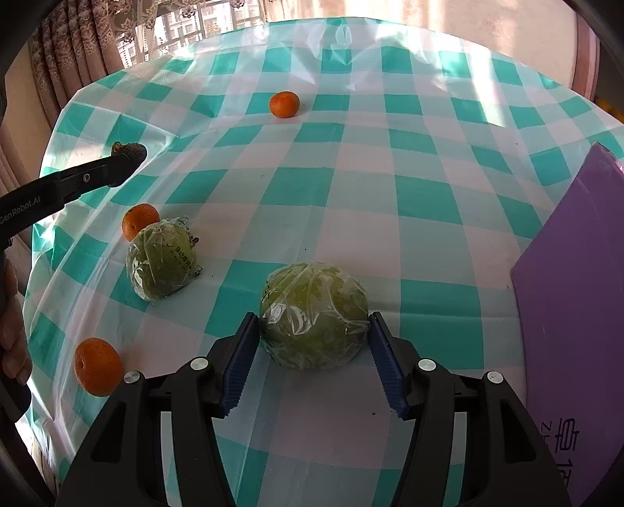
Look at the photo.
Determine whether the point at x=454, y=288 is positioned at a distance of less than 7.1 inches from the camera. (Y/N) Y
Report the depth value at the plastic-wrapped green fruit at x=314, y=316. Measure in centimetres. 10 centimetres
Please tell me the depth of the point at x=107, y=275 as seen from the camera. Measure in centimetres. 16 centimetres
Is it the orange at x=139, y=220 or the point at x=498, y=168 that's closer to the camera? the orange at x=139, y=220
